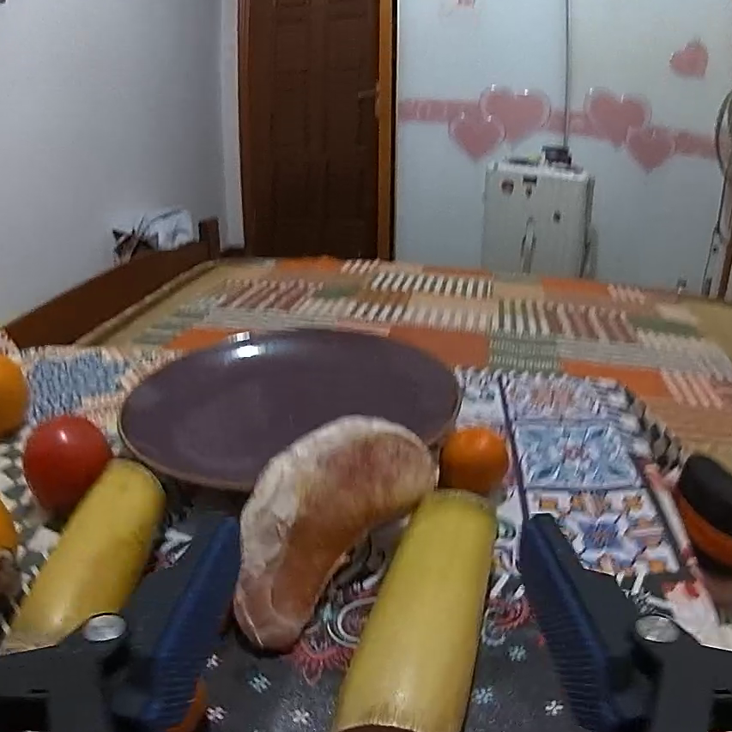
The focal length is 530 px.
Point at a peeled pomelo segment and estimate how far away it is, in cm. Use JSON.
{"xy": [328, 512], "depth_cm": 18.9}
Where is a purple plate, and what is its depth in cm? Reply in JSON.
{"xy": [289, 400], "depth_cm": 31.8}
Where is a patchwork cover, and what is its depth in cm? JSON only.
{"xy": [478, 314], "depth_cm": 104.7}
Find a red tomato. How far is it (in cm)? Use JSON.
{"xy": [66, 461], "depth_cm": 21.5}
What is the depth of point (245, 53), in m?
2.394
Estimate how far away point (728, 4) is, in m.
1.370
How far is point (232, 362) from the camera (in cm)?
35.5
